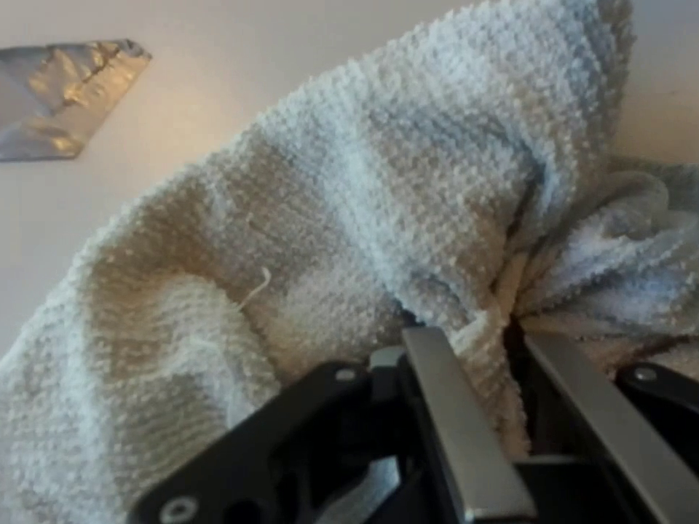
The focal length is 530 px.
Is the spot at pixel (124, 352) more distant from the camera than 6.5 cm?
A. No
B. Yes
B
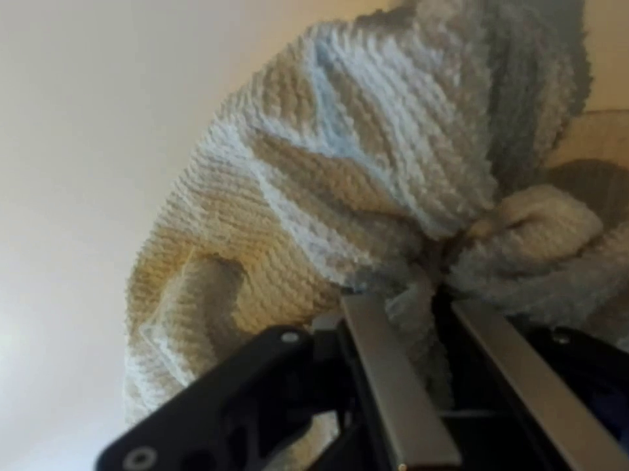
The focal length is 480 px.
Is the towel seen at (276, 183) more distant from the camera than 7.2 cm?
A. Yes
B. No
A
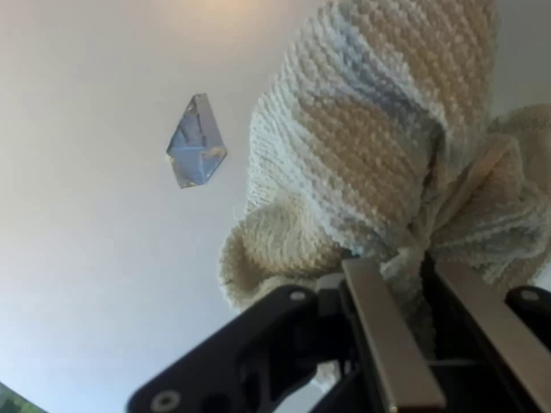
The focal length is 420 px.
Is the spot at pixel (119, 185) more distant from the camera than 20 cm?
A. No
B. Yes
B
